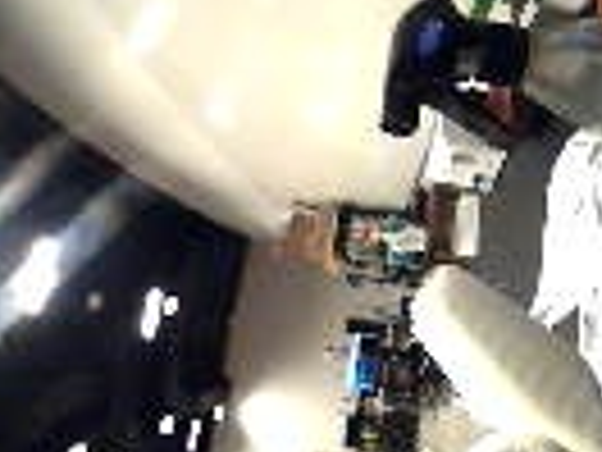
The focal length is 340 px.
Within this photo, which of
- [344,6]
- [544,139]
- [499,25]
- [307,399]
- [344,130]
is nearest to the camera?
[499,25]

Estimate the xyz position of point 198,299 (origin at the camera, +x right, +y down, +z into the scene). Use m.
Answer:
(-1.674, 1.209, 5.823)

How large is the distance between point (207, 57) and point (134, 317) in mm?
4194

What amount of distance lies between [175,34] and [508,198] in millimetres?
1219

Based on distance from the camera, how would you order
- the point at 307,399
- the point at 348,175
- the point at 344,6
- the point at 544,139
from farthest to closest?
the point at 307,399, the point at 348,175, the point at 344,6, the point at 544,139

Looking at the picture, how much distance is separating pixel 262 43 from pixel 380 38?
414 millimetres

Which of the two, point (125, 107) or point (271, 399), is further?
point (271, 399)

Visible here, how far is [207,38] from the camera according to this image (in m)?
1.118

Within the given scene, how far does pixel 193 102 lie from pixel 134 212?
10.310 feet

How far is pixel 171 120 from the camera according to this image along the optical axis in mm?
2347

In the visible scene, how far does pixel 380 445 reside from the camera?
17.666 feet

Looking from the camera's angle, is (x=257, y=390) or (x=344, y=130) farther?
(x=257, y=390)

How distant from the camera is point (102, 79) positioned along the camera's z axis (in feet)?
6.697

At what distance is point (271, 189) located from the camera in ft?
9.358

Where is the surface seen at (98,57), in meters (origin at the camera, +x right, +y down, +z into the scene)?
(-1.239, -0.881, 1.783)

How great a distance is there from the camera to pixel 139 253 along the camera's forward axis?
4518 mm

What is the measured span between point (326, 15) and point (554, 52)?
906 mm

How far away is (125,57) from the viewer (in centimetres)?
171.2

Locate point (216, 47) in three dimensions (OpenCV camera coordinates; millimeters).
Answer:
(-333, -617, 1160)

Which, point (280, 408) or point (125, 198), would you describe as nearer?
point (125, 198)

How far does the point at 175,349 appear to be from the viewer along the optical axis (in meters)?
5.285

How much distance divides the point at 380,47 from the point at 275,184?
6.020 ft

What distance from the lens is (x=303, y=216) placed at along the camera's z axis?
114.93 inches
